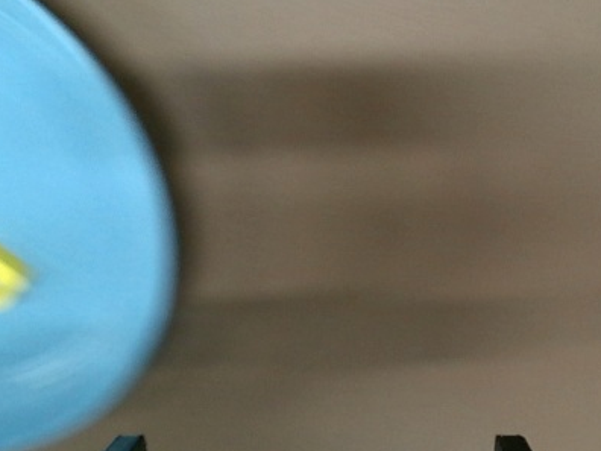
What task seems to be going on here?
Unclear, maybe moving over a table
checking depth order, the point at <90, 436> or the point at <290, 264> nearer the camera? Answer in JSON.
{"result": "point at <290, 264>"}
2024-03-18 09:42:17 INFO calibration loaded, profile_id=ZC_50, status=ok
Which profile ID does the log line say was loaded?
The log line gives the profile ID as ZC_50.
What's the z-distance of the point at <506, 324> from the camera in cm? Answer in JSON.
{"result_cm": 24.0}
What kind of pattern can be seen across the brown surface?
It has soft, blurry darker bands running from side to side.
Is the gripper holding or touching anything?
Nothing that can be seen
For this image, determine the depth of the blue plate near <8, 128>. Measure in cm. Answer in JSON.
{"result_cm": 21.6}
